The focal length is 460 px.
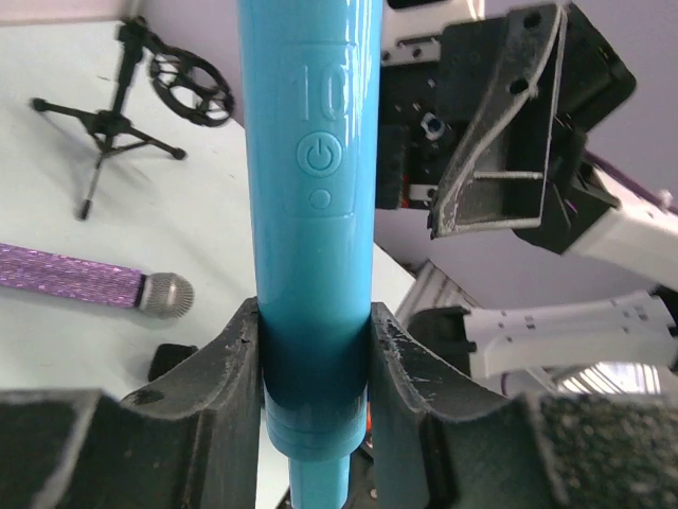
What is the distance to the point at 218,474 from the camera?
0.07m

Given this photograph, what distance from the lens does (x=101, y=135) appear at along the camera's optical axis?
0.58 meters

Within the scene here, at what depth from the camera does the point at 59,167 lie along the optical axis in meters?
0.54

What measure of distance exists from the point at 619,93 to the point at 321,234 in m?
0.26

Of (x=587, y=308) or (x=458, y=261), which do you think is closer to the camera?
(x=587, y=308)

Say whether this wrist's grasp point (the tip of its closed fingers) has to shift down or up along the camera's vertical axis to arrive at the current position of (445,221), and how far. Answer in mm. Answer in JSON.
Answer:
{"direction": "up", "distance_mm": 32}

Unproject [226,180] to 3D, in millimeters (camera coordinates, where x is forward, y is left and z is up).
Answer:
(685, 171, 111)

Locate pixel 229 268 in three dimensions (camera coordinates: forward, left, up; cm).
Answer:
(58.1, 14.1, -1.8)

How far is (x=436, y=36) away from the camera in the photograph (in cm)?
25.2

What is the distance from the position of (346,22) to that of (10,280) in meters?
0.44

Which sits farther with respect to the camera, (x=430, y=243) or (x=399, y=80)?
(x=430, y=243)

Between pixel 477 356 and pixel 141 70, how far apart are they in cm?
67.8

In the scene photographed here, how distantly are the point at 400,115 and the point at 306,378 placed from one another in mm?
194

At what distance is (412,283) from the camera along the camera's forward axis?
0.77 meters

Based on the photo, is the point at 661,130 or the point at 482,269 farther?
the point at 482,269

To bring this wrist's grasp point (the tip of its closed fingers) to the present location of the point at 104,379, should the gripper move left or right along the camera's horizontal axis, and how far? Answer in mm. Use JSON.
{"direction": "left", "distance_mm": 213}

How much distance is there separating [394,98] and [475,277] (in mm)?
592

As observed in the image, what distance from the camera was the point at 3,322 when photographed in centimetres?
40.0

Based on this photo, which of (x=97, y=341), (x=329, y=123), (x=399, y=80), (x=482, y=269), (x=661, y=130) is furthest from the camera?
(x=482, y=269)

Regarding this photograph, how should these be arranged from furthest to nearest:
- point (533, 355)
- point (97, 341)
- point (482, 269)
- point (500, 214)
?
1. point (482, 269)
2. point (533, 355)
3. point (97, 341)
4. point (500, 214)

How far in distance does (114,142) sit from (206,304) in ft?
0.78

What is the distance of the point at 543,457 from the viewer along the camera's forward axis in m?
0.04

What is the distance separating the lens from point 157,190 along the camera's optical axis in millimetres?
598

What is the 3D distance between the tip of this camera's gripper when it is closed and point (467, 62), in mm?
162

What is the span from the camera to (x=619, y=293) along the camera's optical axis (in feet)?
2.36

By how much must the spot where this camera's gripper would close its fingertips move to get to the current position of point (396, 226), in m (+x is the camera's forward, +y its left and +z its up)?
(0.677, -0.109, 0.070)

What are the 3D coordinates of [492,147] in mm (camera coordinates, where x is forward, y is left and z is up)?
(209, -69, 48)
